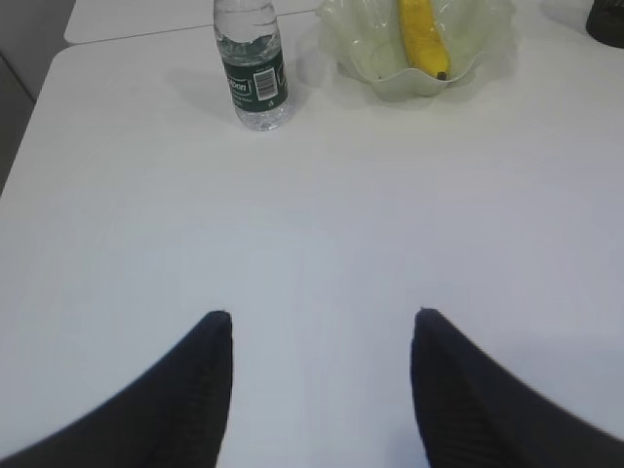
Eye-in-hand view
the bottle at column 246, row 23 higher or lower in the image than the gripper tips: higher
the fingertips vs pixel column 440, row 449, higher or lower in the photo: higher
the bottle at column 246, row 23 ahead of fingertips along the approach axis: 0.358 m
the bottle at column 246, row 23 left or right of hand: left
